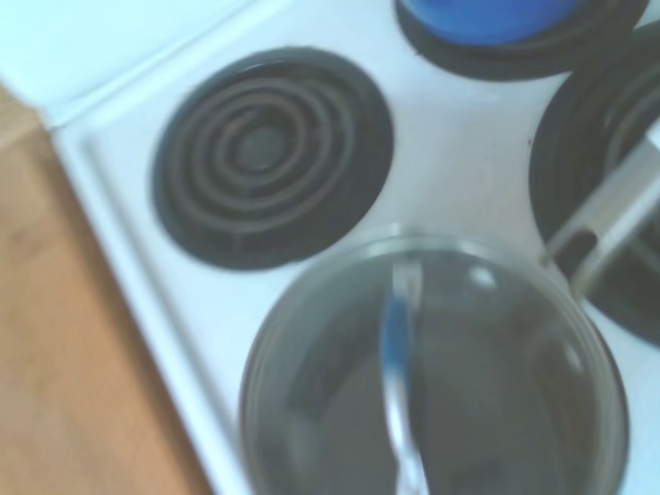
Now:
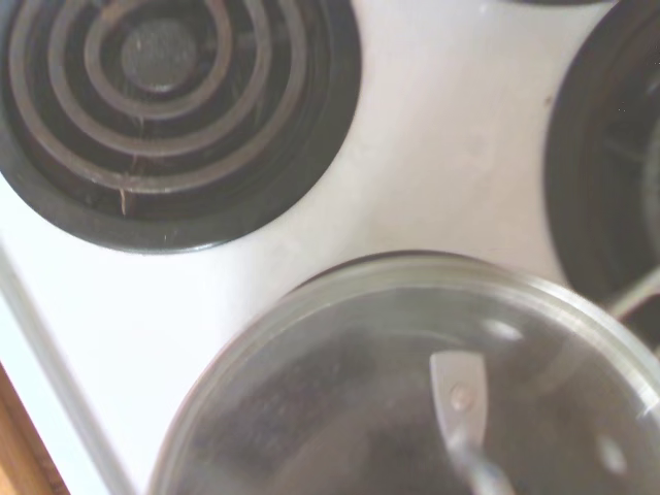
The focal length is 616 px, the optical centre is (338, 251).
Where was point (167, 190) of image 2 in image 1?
[263, 228]
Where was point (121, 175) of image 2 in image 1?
[234, 222]
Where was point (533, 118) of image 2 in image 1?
[521, 156]
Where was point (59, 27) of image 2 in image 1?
[200, 140]
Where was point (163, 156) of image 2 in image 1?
[262, 208]
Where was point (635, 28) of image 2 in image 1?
[588, 84]
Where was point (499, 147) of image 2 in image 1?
[497, 178]
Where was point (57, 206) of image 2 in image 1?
[196, 246]
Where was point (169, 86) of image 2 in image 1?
[266, 165]
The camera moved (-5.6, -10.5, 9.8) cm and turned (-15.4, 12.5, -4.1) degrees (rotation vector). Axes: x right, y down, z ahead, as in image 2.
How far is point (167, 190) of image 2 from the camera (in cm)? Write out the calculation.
Match in image 1: (263, 228)
Lens distortion: small
Corrected for the turn = (263, 228) rotated by (15.4, -12.5, 4.1) degrees = (121, 38)
Shift in y = 38 - 190 = -152 px
Pixels from centre = 38 - 251 = -213 px
Depth = (focal length * move down - pixels from centre * move ahead) / shift = (616 * (-10.5) - (-213) * 9.8) / (-152) = (-6468 - (-2087.4)) / (-152) = -4380.6 / (-152) = 28.8 cm
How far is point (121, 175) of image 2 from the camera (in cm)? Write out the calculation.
Match in image 1: (234, 222)
Lens distortion: small
Corrected for the turn = (234, 222) rotated by (15.4, -12.5, 4.1) degrees = (86, 28)
Shift in y = 28 - 175 = -147 px
Pixels from centre = 28 - 251 = -223 px
Depth = (focal length * move down - pixels from centre * move ahead) / shift = (616 * (-10.5) - (-223) * 9.8) / (-147) = (-6468 - (-2185.4)) / (-147) = -4282.6 / (-147) = 29.1 cm
